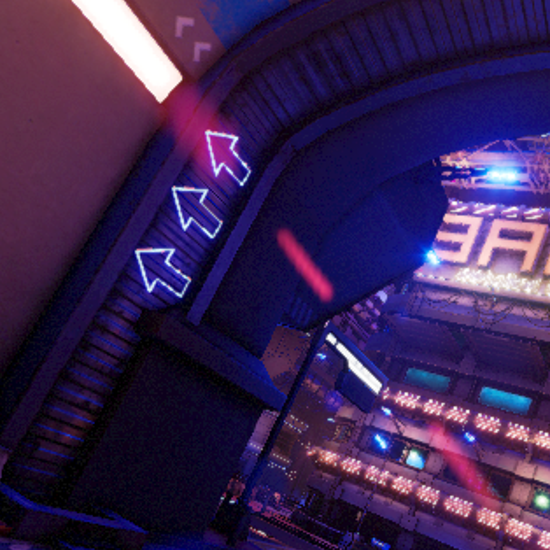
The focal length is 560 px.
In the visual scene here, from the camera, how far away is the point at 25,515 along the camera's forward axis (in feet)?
27.4

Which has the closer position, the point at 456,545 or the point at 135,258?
the point at 135,258

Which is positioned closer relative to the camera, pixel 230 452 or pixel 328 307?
pixel 230 452

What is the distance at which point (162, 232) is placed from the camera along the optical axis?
1165 cm

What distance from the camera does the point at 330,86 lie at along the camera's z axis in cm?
1284

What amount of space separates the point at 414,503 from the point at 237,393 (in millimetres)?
19593

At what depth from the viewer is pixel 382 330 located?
40.2 m

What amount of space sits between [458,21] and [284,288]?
7074 millimetres

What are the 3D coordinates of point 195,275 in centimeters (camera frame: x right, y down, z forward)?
(-156, 11, 1236)

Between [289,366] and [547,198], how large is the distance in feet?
72.3

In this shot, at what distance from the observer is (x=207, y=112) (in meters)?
11.8

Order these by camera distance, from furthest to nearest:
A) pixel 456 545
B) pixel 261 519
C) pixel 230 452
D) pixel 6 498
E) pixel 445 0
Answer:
pixel 261 519 → pixel 456 545 → pixel 230 452 → pixel 445 0 → pixel 6 498

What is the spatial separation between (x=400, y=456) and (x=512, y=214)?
16.7m

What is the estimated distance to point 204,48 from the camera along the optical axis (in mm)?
11932

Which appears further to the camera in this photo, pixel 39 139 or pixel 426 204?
pixel 426 204

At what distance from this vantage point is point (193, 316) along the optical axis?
39.9ft

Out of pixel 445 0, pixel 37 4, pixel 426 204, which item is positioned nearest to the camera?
pixel 37 4

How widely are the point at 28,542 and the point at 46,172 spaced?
19.3ft

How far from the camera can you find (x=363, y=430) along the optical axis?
108 feet

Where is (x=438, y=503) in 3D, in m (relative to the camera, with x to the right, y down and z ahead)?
(8.56, 11.98, 27.02)

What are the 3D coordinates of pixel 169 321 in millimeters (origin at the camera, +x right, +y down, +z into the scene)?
(-1915, 963, 11160)

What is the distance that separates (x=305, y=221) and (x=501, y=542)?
803 inches

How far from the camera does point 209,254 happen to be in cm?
1258
